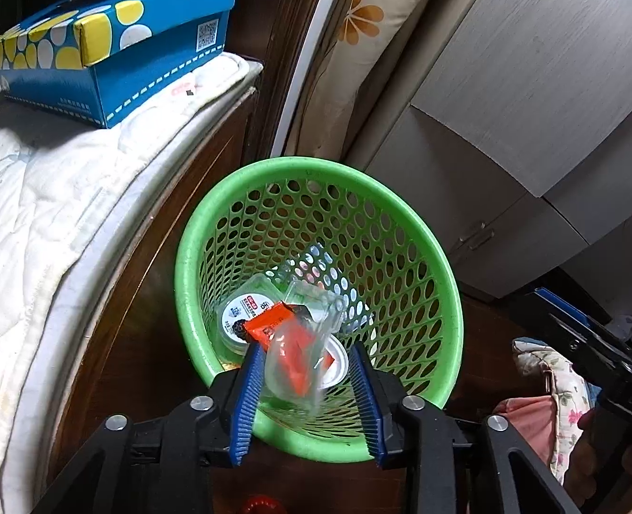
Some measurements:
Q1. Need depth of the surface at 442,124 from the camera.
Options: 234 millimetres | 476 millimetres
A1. 476 millimetres

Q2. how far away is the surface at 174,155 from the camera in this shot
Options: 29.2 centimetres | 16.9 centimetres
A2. 16.9 centimetres

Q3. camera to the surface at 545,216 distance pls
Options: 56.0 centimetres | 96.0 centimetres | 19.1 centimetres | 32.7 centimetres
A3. 56.0 centimetres

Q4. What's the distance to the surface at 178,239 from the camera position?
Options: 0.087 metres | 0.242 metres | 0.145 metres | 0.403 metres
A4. 0.242 metres

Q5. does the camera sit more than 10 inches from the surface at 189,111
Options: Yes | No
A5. No

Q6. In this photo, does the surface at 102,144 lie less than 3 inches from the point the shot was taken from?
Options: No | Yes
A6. No

